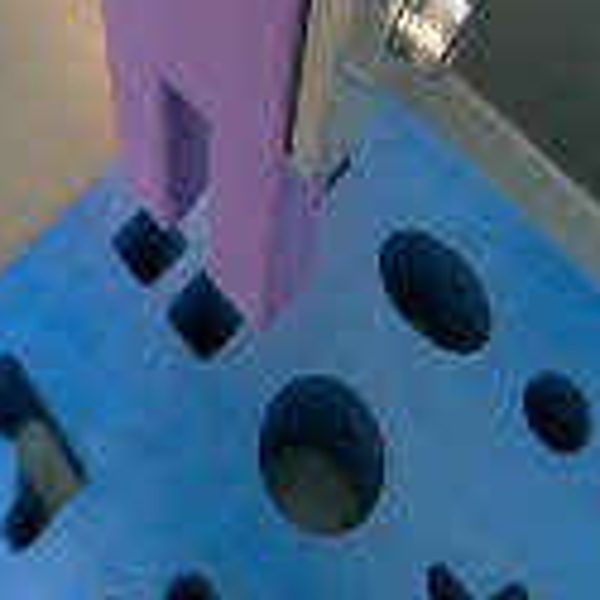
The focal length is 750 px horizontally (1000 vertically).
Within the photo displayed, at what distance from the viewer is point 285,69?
0.12 m

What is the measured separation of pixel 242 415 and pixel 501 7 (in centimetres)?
20.3

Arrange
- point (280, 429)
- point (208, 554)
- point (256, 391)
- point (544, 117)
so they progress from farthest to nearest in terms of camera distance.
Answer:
point (544, 117) → point (280, 429) → point (256, 391) → point (208, 554)

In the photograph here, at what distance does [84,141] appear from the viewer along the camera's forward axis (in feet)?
1.19

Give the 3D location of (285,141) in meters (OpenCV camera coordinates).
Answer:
(-0.003, -0.022, 0.137)

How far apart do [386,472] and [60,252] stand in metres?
0.14

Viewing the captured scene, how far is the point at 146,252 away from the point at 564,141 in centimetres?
20.1

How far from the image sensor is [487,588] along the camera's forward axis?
0.26m

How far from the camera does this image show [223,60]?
134 millimetres

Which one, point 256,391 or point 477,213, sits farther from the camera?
point 477,213

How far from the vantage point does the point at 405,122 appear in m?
0.32

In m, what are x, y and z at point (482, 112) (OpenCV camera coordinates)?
(0.090, -0.071, 0.391)

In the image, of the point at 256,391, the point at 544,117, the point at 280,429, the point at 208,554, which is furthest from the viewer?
the point at 544,117

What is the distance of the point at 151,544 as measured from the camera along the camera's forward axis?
0.25m

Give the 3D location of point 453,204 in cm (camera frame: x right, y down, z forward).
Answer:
(5.9, -2.9, 30.9)

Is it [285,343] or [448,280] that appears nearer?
[285,343]

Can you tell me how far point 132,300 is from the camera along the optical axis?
0.919 feet

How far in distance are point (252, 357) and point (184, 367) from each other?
0.96 inches

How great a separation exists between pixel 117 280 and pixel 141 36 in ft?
0.47

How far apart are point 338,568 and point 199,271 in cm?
9.4

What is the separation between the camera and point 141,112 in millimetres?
166

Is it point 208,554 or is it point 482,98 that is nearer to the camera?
point 208,554

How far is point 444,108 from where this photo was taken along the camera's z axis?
0.39 m
